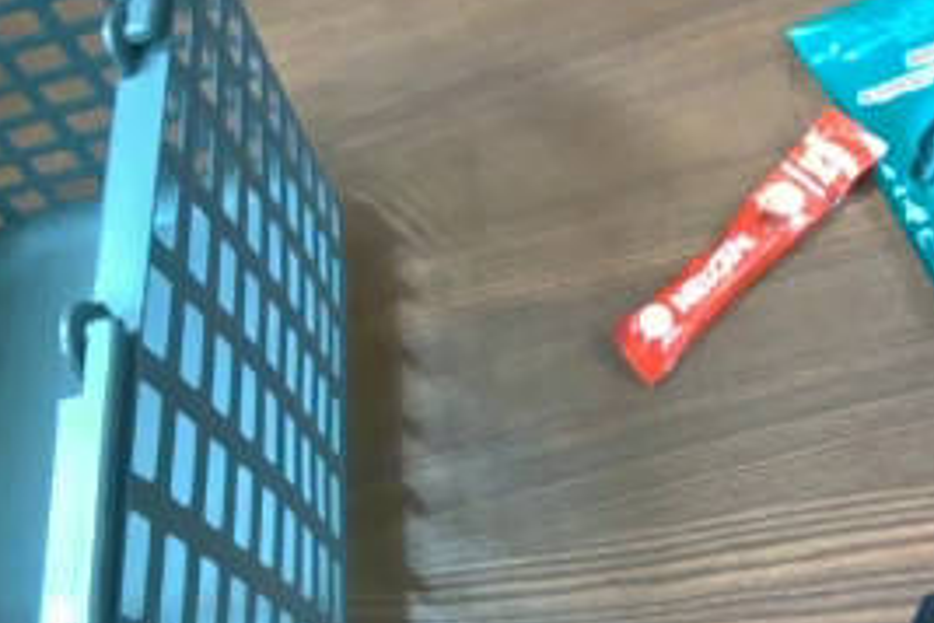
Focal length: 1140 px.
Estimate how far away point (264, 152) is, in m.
0.46
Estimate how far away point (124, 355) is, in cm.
28.5
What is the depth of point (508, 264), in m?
0.57
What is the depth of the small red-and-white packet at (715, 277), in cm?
53.2
